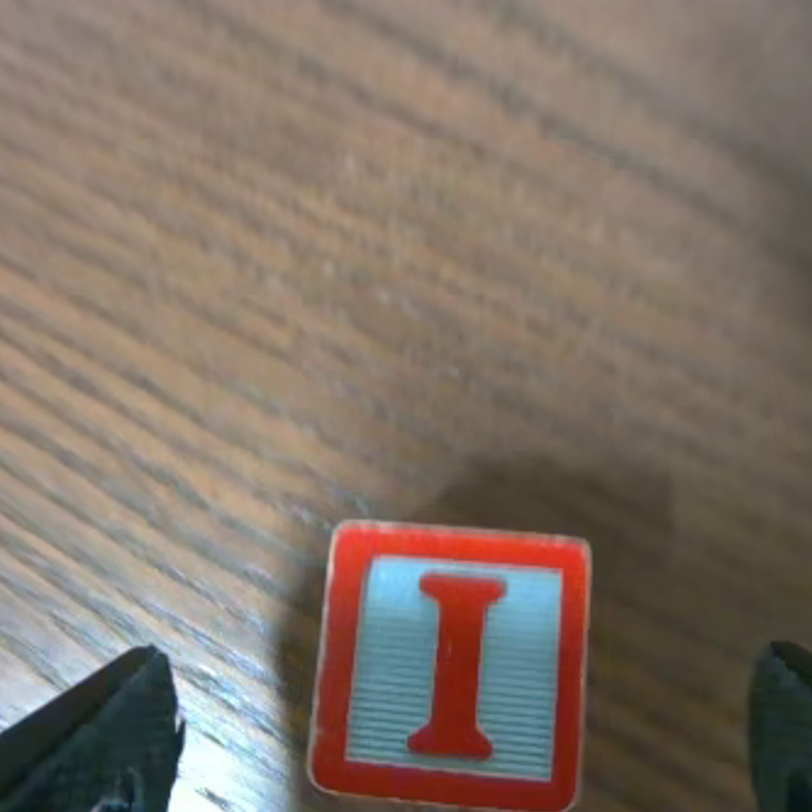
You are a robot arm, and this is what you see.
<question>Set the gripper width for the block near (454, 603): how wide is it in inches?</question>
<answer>That'd be about 1.2 in.</answer>
